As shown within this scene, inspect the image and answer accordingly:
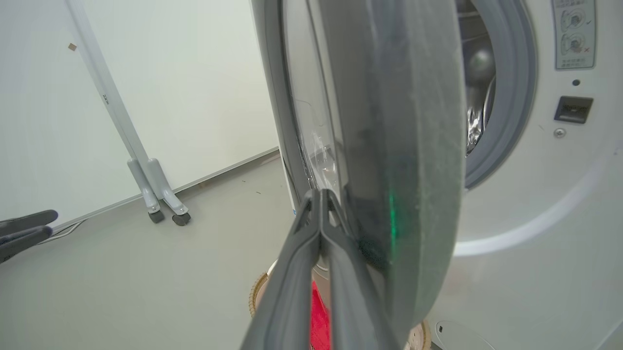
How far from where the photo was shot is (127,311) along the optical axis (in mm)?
572

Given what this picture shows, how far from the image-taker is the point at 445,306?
35.0 cm

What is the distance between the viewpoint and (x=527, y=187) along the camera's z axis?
21.3cm

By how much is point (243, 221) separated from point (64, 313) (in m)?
0.51

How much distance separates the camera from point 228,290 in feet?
1.96

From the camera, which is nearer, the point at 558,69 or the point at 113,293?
the point at 558,69

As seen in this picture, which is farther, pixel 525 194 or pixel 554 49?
pixel 525 194

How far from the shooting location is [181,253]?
0.73 metres

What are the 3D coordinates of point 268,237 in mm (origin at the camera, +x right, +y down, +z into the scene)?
(-125, 205, 754)

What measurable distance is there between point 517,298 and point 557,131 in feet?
0.67

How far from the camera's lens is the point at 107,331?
531mm

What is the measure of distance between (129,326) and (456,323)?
0.67 meters

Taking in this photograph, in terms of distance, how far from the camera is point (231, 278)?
24.84 inches

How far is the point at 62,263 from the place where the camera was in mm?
734

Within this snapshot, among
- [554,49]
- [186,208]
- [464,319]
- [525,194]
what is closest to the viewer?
[554,49]

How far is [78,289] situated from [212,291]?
403 millimetres

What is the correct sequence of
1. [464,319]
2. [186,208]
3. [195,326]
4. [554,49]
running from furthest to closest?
[186,208] > [195,326] > [464,319] > [554,49]

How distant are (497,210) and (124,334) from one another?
0.74 meters

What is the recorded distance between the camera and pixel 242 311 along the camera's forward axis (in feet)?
1.79

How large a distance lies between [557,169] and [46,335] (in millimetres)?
977

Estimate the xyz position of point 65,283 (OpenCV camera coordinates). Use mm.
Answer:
(-701, 322, 661)

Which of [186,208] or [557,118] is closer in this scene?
[557,118]

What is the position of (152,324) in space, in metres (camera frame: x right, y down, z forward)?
(-0.356, 0.350, 0.536)
